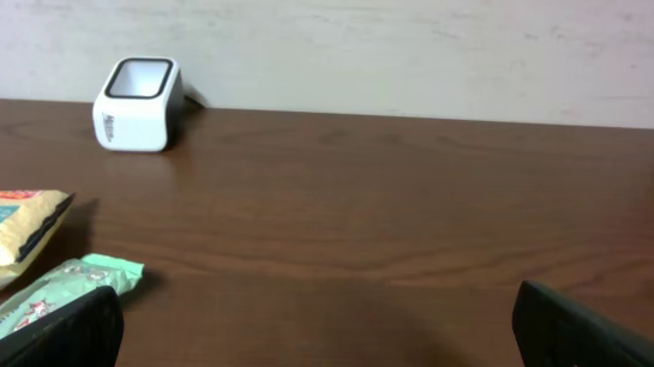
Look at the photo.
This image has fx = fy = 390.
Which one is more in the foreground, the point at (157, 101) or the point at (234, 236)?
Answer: the point at (234, 236)
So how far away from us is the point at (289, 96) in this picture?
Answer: 58.1cm
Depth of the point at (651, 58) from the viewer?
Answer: 56.3cm
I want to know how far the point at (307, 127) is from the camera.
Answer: 54.9cm
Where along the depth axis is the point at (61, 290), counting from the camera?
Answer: 23.4cm
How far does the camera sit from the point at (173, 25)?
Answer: 52.4cm
